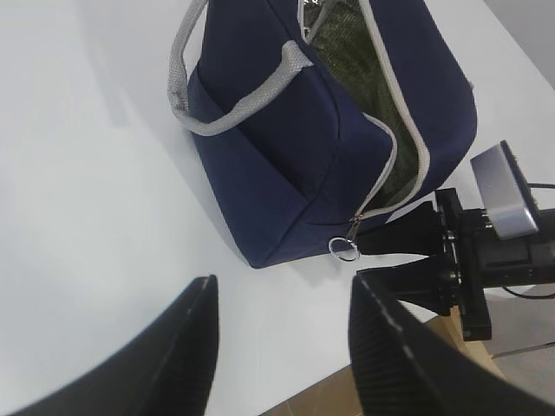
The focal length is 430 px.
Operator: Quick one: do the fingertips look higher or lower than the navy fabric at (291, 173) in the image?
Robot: lower
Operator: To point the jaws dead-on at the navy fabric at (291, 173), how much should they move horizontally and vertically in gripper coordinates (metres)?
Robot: 0.007 m right and 0.027 m down
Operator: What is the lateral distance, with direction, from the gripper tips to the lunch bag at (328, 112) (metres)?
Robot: 0.028 m right
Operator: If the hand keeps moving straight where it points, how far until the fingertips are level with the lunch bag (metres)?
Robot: 0.163 m
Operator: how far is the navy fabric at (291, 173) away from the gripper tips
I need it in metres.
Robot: 0.203 m
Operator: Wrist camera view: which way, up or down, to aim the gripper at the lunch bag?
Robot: up
